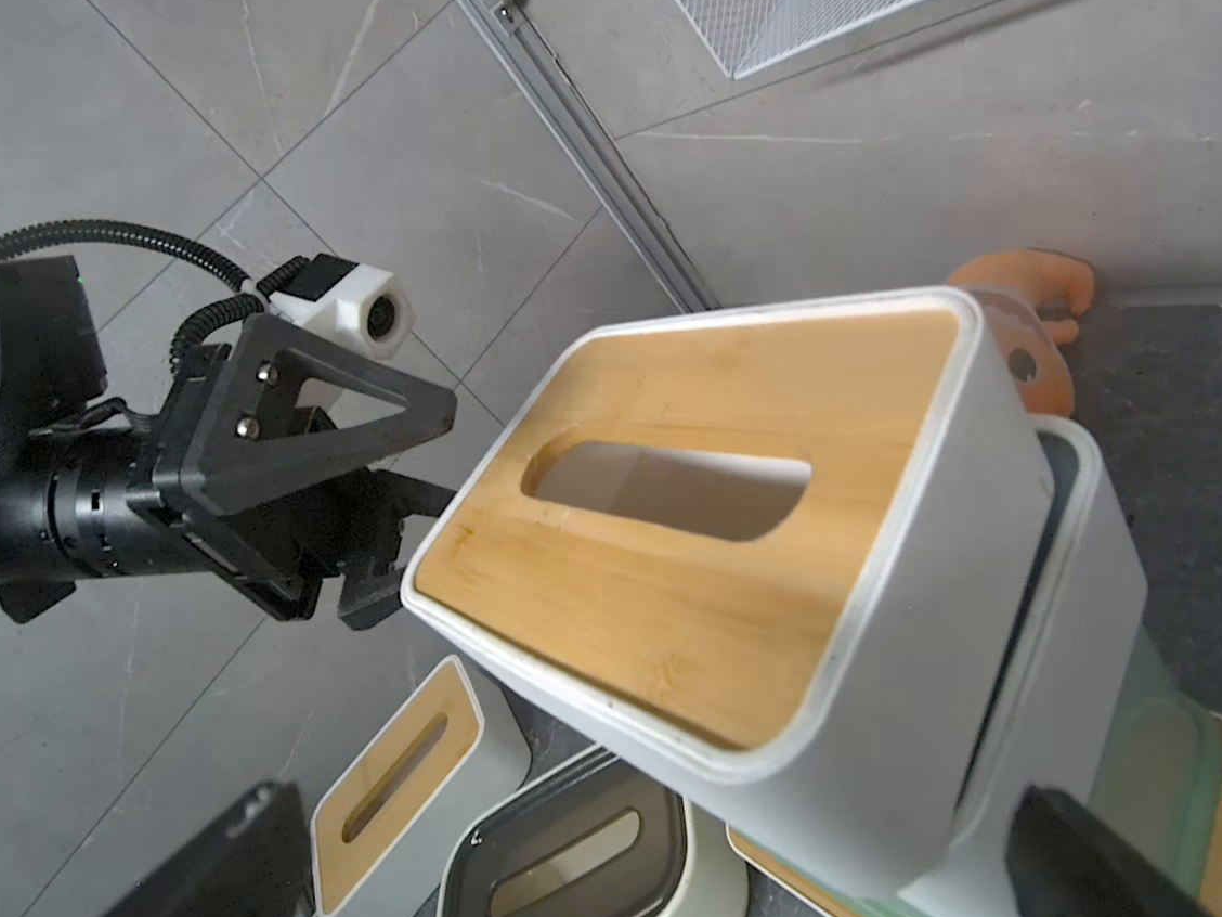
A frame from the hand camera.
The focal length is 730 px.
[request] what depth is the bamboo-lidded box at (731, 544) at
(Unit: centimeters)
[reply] 17.3 centimeters.
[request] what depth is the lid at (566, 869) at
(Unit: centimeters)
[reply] 44.2 centimeters.
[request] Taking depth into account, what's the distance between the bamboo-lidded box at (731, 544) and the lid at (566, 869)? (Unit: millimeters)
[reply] 363 millimeters.
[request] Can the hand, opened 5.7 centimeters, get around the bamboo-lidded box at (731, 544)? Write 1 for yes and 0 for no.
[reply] 0
